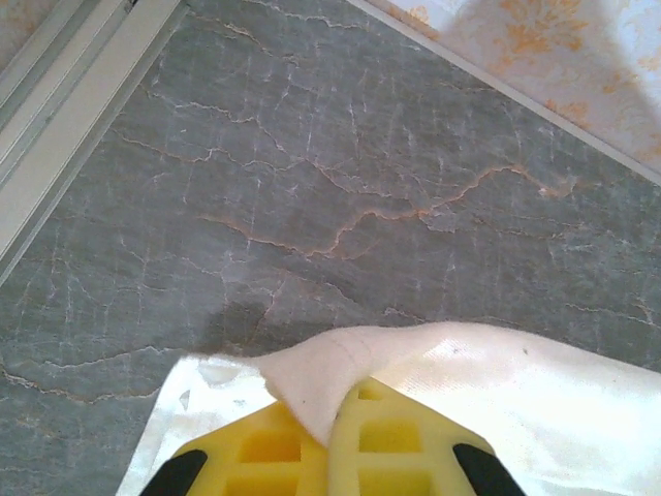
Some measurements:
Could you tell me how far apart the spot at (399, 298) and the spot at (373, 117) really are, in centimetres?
11.9
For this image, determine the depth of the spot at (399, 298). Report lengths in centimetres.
24.8
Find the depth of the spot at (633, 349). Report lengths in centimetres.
27.7
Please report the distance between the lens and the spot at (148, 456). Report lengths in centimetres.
20.5
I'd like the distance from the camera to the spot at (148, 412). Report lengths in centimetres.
20.9
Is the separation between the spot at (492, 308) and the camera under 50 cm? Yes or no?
Yes
